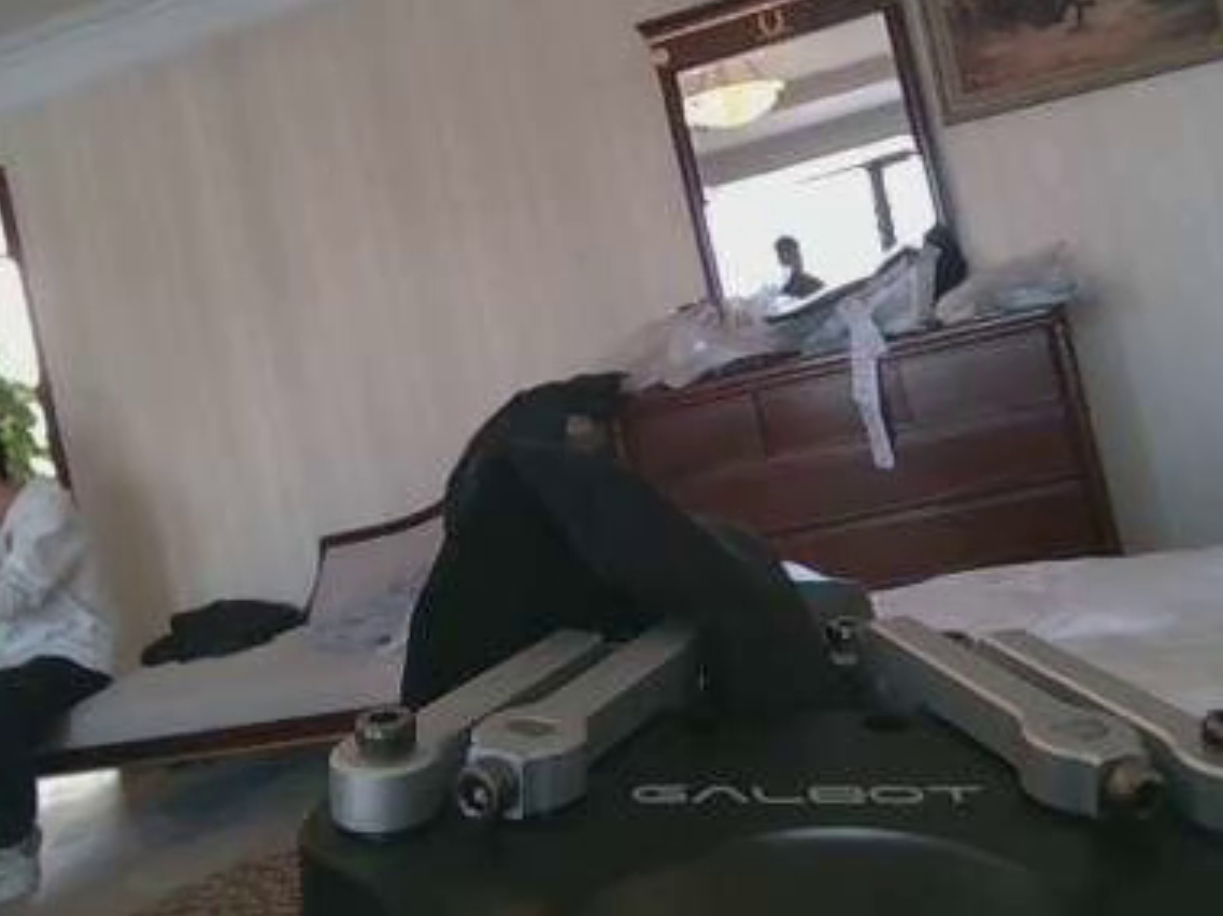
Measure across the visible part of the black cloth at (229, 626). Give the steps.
Physical size: about 41.5 cm
Edge pixels: (166, 634), (301, 619)
Apparent size = sqrt((301 - 166)^2 + (634 - 619)^2) = 136 px
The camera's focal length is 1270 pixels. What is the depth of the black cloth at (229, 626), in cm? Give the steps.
Depth = focal length * physical size / apparent size = 1270 * 41.5 / 136 = 387.5 cm
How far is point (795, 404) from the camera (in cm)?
309.1
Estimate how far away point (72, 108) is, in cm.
425.3
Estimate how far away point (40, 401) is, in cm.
434.7
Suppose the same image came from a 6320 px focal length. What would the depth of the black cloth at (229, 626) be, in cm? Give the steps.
Depth = focal length * physical size / apparent size = 6320 * 41.5 / 136 = 1928.5 cm
